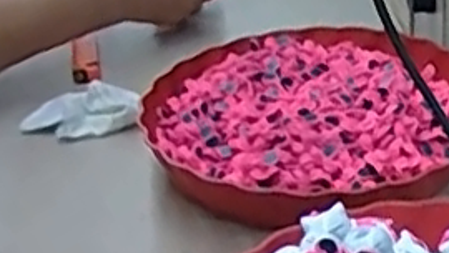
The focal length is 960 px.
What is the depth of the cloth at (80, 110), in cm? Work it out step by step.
Edges: (22, 132), (140, 95)
Real size ≈ 9.8 cm
Size in pixels = √((140 - 22)² + (132 - 95)²) = 124 px
Depth = focal length × real size / size in pixels = 960 × 9.8 / 124 = 75.9 cm
